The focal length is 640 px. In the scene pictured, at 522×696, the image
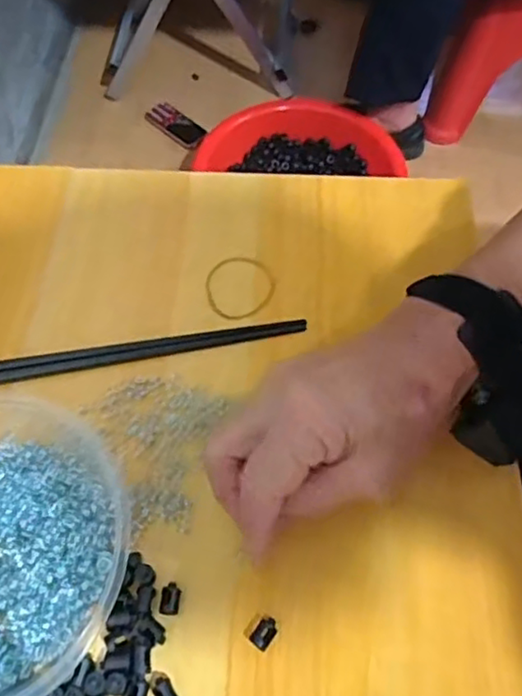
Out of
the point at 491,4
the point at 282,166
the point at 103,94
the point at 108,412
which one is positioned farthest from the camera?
the point at 103,94

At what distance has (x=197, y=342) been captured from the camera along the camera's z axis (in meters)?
0.407

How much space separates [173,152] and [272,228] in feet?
2.640

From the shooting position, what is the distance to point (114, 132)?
4.072 feet

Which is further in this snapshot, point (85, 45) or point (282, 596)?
point (85, 45)

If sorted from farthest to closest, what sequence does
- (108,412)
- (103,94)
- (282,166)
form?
(103,94) > (282,166) > (108,412)

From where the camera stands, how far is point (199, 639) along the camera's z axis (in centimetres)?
33.2

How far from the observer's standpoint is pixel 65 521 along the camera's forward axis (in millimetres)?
327

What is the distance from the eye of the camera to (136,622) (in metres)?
0.327

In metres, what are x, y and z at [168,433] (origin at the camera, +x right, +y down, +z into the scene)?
(-0.054, 0.049, 0.379)

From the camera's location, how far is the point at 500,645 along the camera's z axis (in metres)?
0.331

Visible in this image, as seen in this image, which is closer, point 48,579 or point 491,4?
point 48,579

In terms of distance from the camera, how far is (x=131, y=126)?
4.018ft

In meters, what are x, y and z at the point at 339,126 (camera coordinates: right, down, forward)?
(0.136, -0.388, 1.091)

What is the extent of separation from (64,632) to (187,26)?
132.2 cm

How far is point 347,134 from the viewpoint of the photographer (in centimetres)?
109.7

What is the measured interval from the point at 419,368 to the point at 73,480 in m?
0.184

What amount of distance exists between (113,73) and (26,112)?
21.0 cm

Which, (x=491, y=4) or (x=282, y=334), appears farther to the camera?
(x=491, y=4)

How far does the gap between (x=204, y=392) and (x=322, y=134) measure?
32.77 inches

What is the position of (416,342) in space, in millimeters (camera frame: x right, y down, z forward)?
(75, -4, 316)

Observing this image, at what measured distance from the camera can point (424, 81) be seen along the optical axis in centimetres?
109.1

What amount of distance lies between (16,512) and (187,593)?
0.097m
